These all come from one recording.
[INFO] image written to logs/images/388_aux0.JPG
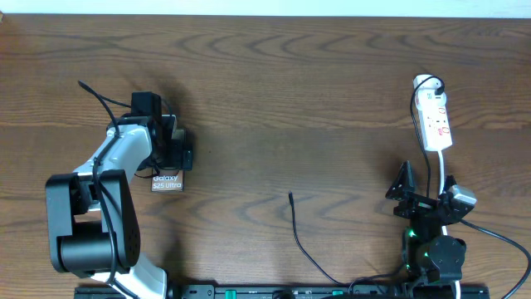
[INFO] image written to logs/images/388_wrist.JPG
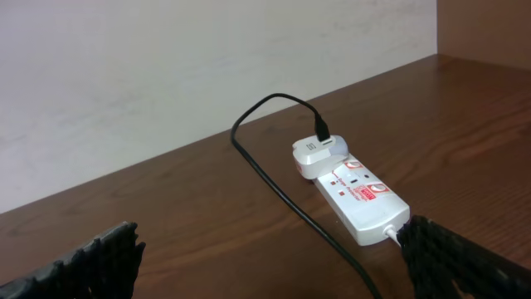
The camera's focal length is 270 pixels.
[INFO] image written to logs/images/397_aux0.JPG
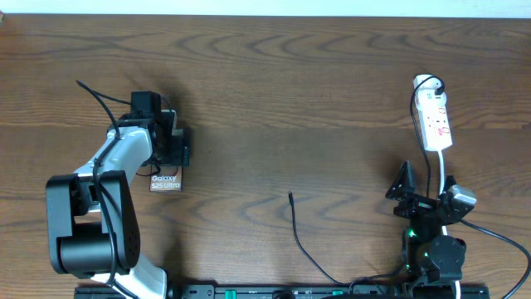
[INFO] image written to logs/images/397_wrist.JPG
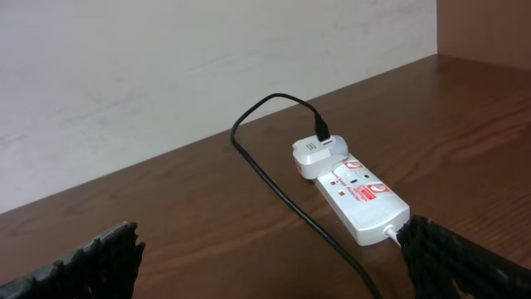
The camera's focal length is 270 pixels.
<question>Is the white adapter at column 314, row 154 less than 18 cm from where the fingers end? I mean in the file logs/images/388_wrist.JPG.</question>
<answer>no</answer>
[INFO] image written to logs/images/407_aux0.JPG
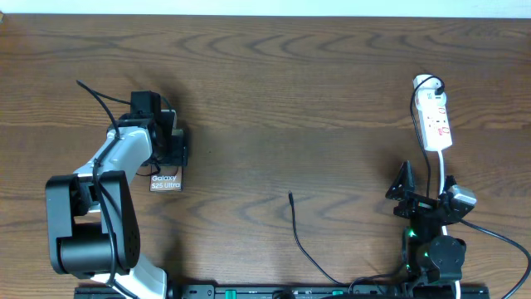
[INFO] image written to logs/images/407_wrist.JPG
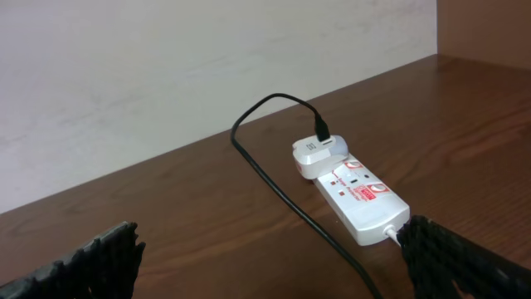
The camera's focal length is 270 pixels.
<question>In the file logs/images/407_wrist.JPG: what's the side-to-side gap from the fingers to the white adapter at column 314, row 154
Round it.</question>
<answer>Roughly 6 cm to the right.</answer>
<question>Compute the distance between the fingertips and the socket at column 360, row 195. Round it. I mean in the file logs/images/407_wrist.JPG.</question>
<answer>That's about 23 cm.</answer>
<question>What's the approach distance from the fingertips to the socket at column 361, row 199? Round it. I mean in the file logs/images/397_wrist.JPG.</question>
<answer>17 cm along the approach axis.</answer>
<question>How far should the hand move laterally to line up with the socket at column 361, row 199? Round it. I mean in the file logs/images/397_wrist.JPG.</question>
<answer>11 cm to the right to line up with the socket at column 361, row 199.</answer>
